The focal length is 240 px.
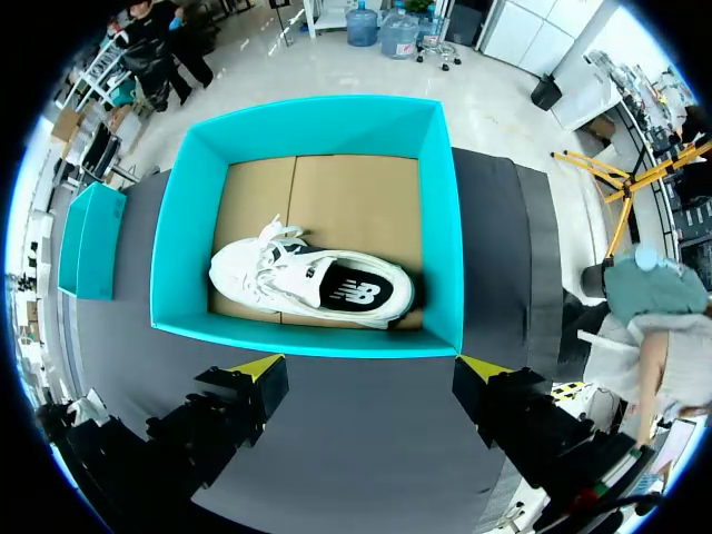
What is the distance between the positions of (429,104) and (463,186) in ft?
0.56

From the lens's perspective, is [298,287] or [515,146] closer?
[298,287]

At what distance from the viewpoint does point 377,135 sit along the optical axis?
0.996ft

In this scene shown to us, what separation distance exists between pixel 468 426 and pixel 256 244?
1.464 ft

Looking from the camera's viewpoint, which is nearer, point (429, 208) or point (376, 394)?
point (429, 208)

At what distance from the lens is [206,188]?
0.983 feet

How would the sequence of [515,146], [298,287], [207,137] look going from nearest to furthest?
[298,287], [207,137], [515,146]

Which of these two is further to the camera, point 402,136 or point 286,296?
point 402,136

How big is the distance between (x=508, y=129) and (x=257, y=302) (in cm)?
184.9

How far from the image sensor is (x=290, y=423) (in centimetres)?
31.9

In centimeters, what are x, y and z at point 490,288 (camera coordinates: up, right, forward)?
(-2.4, 19.4, 34.8)

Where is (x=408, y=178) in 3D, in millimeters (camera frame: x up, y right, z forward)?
(156, 61, 356)

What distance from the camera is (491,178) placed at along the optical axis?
36.8 centimetres

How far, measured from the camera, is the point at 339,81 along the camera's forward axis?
1.26 meters

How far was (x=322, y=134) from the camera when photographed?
0.30 m

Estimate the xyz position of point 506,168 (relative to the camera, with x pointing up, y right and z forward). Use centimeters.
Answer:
(20.8, 26.6, 37.2)

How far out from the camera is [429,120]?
0.26 metres

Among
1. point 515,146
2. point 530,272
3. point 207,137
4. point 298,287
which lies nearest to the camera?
point 298,287

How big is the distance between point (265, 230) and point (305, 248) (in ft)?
0.19

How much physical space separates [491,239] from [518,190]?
0.438 ft

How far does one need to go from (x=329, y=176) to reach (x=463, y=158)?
0.24 m

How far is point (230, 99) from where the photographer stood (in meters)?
1.24

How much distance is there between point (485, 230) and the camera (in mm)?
357
